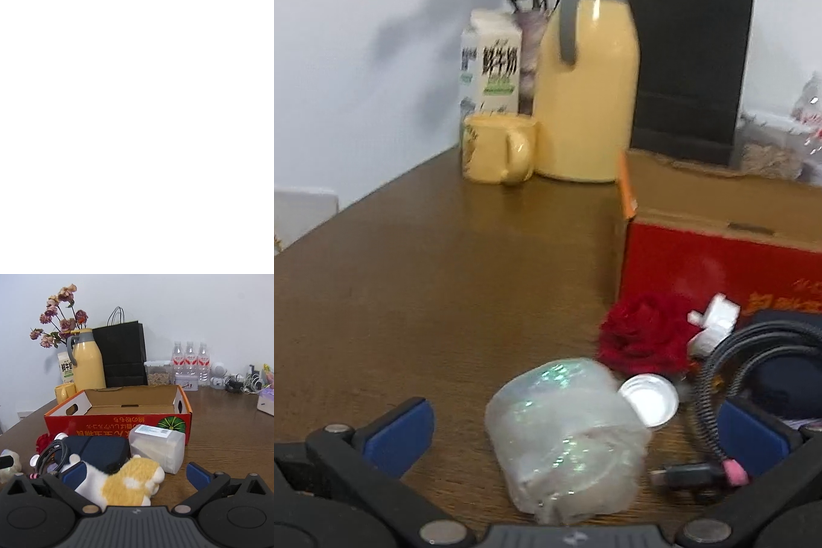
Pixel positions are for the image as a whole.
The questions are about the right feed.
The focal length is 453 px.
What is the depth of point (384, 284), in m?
0.32
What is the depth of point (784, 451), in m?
0.10
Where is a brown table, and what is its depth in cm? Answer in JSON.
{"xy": [399, 309], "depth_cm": 29.6}
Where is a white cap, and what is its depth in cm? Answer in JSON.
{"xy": [649, 399], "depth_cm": 22.3}
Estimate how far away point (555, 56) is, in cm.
52.4
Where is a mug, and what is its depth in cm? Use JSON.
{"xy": [496, 146], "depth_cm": 53.0}
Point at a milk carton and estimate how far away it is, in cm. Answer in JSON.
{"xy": [490, 62], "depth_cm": 60.2}
